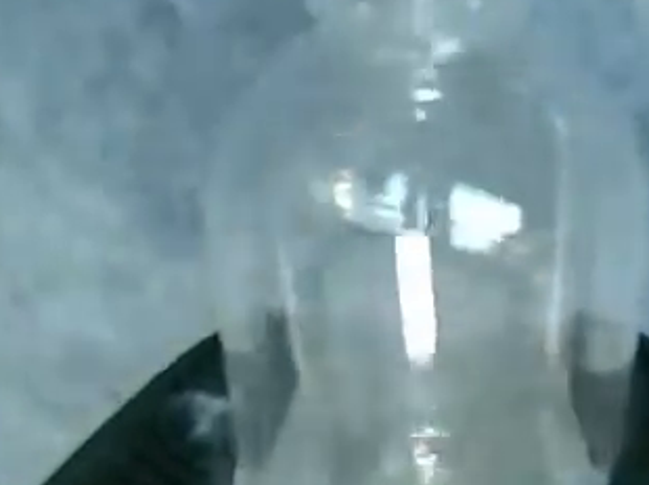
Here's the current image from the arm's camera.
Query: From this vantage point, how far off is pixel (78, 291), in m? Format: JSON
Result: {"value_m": 0.136}
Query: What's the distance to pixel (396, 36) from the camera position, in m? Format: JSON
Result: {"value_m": 0.093}
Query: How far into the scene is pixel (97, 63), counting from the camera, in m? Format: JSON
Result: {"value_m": 0.113}
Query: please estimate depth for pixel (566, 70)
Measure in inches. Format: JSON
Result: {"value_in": 3.7}
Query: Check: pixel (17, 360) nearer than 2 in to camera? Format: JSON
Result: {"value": false}
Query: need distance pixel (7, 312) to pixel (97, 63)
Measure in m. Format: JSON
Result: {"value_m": 0.046}
